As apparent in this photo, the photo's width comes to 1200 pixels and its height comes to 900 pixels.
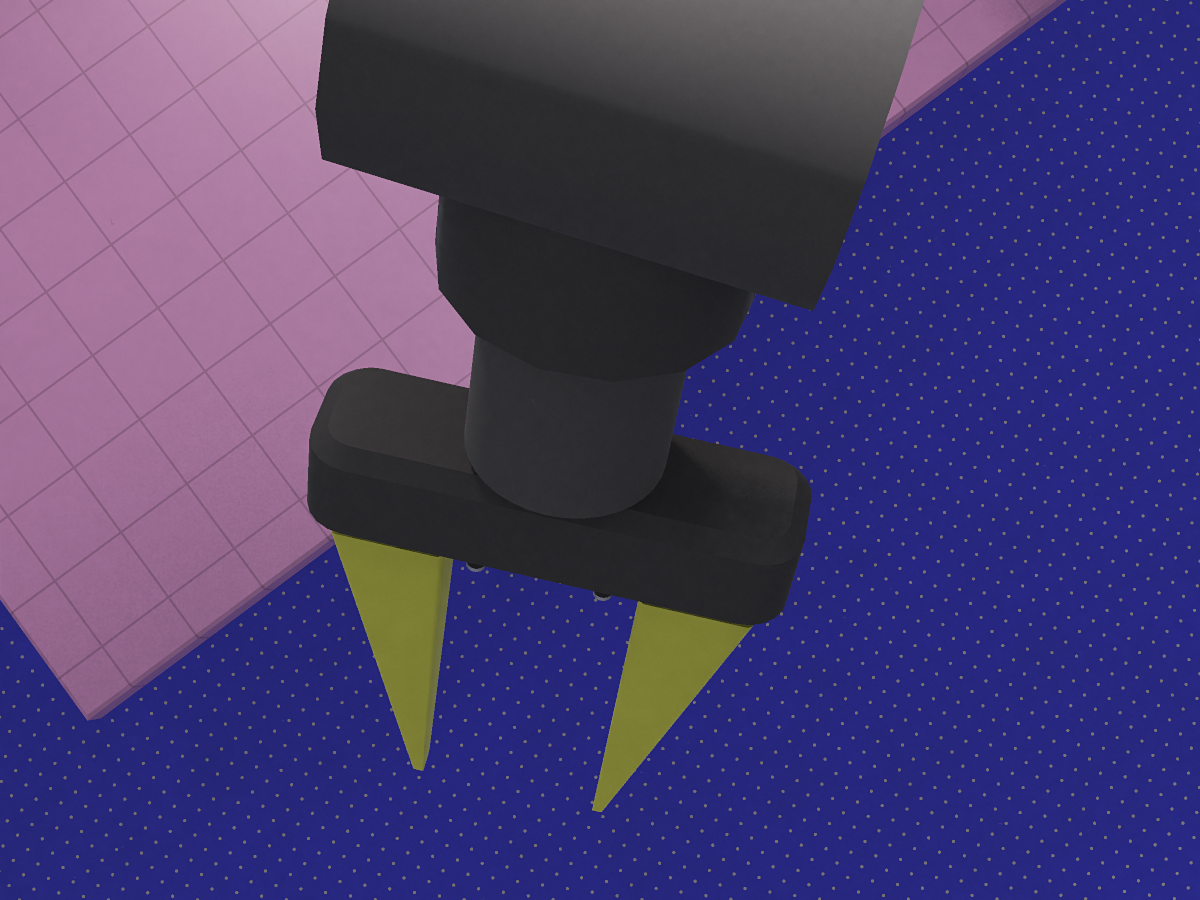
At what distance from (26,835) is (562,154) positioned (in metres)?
1.358

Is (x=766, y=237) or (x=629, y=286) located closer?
(x=766, y=237)

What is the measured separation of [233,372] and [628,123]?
2.071 feet

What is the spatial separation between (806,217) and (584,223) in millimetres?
48

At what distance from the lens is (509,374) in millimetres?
460

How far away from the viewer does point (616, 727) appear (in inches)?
22.31

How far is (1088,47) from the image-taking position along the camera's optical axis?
1.671m

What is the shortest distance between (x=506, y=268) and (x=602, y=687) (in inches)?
47.99

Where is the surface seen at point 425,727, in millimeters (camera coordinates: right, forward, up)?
(-52, 586, -82)

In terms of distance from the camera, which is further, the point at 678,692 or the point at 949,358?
the point at 949,358

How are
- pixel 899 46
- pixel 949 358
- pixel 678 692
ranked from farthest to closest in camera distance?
pixel 949 358 → pixel 678 692 → pixel 899 46

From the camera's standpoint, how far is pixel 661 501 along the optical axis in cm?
49.6

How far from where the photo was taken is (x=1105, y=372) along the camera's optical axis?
1645 mm

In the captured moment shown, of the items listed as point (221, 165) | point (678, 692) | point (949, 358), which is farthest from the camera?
point (949, 358)

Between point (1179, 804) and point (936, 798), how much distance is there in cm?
19.8

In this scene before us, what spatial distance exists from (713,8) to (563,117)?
0.035 meters

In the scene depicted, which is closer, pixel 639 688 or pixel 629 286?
pixel 629 286

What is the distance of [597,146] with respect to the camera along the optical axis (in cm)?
37.8

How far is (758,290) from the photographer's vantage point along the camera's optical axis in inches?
15.93

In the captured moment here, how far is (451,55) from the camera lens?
1.219 feet

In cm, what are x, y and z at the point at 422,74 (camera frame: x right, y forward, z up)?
(-3.4, 37.6, 7.1)

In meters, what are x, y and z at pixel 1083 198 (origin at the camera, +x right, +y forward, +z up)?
(0.405, 1.658, 0.211)

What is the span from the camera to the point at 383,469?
0.495 metres
